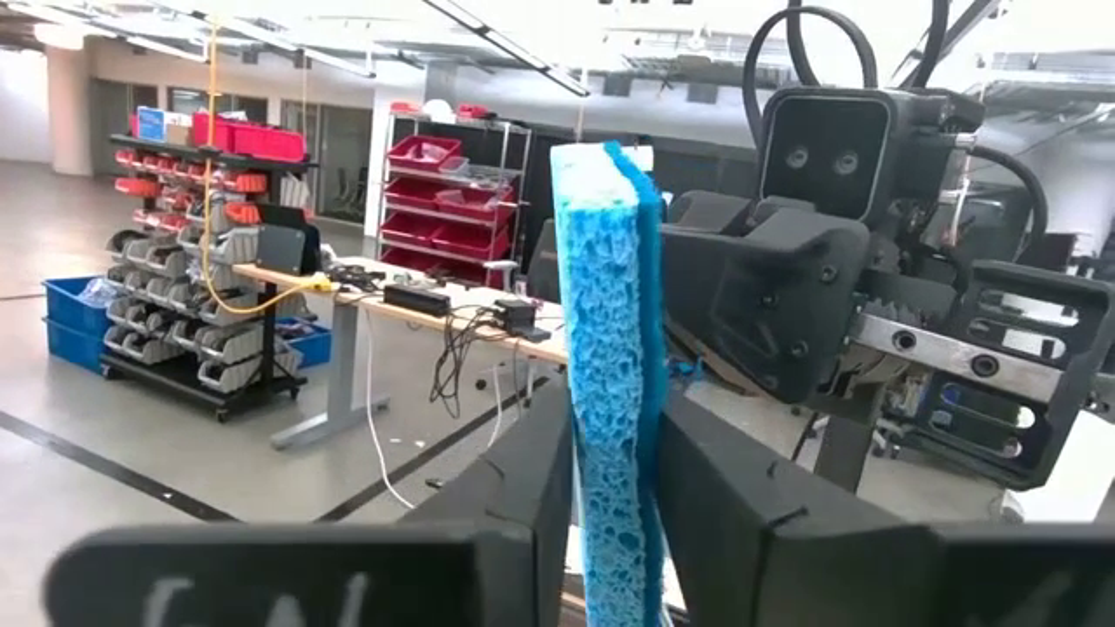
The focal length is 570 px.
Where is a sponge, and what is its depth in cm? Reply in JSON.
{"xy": [605, 197], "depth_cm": 8.4}
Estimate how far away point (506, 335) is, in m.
1.970
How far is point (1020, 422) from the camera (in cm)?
15.8
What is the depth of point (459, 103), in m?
5.548
